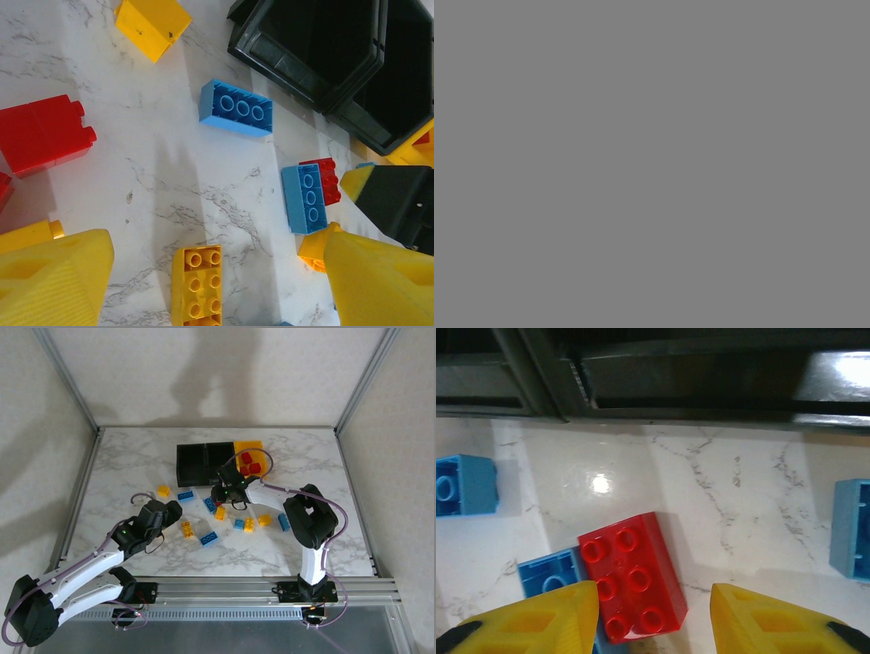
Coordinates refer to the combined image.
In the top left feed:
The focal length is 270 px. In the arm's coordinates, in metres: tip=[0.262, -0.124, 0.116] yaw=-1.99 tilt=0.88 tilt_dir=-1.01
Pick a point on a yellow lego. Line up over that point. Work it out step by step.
Yellow lego: pixel (196, 285)
Spot straight below the gripper: (133, 226)
Offset right in the image ≈ 0.039 m
Offset up in the image ≈ -0.038 m
Image right, in the arm's axes = (cos(yaw), sin(yaw)) = (cos(-1.99), sin(-1.99)) = (-0.407, -0.913)
Image up, in the arm's axes = (-sin(yaw), cos(yaw)) = (0.913, -0.407)
Move = offset right × image right + offset up × image up = 0.039 × (-0.407, -0.913) + (-0.038) × (0.913, -0.407) = (-0.051, -0.020) m
Target = tip + move = (0.262, -0.124) + (-0.051, -0.020) = (0.211, -0.144) m
Distance to move = √((-0.051)² + (-0.020)²) = 0.055 m
Lined up before moving (within 0.02 m)? 0.055 ≥ 0.02, so no
